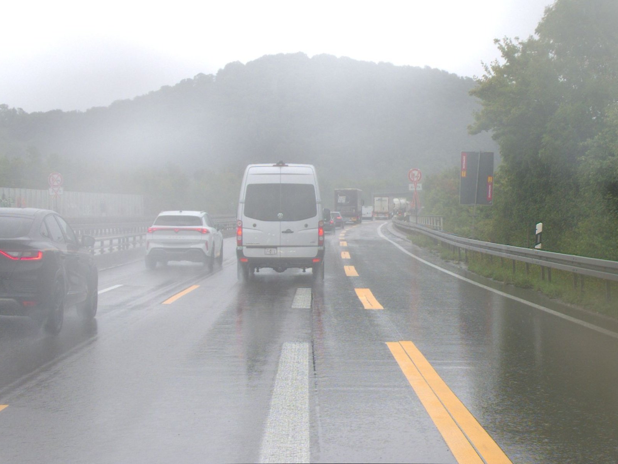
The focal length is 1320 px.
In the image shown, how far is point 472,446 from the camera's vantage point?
858 centimetres

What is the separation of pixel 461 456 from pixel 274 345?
67.1 feet

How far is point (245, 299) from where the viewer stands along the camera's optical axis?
28.6 metres

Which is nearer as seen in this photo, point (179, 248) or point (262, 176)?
point (262, 176)

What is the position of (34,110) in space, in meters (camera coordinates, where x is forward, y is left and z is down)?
(66.96, 13.85, -6.09)

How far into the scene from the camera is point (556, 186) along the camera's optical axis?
50.4 meters

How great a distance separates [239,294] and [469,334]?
41180mm

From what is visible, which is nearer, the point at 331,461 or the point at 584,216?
the point at 331,461

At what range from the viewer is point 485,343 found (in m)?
68.3

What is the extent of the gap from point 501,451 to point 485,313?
2386 inches

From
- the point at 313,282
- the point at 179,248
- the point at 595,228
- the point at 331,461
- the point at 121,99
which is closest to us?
the point at 331,461

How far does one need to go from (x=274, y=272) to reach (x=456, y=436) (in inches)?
779

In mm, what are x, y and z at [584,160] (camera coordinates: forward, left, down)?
(44848, -9347, -2410)

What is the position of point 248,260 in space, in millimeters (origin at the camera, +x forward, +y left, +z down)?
(28542, 1305, 611)

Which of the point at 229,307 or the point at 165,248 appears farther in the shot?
the point at 165,248

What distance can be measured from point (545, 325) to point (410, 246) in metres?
41.0

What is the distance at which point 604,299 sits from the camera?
22.4 meters

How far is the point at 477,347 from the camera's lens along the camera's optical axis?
68408 millimetres

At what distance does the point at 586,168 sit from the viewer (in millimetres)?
44596

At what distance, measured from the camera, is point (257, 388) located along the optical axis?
93.4ft

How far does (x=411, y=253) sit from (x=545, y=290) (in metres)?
41.8

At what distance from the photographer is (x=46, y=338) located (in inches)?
592

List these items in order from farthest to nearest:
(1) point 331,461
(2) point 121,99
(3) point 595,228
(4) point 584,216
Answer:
(2) point 121,99, (4) point 584,216, (3) point 595,228, (1) point 331,461
